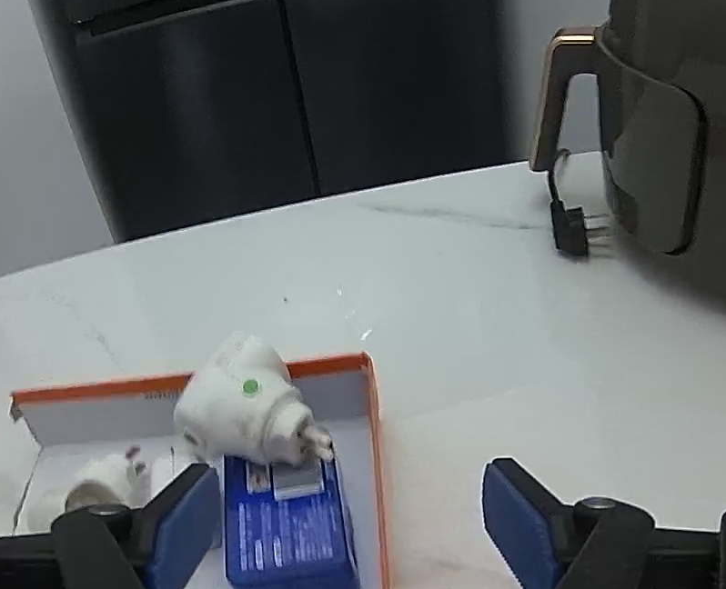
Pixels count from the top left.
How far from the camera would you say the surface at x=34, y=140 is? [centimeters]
122.3 cm
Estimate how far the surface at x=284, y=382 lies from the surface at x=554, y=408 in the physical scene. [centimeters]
16.0 cm
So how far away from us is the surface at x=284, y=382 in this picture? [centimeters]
33.6 cm
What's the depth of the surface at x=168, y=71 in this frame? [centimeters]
123.8 cm
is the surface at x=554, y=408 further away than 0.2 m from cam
yes
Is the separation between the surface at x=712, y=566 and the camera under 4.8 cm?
no
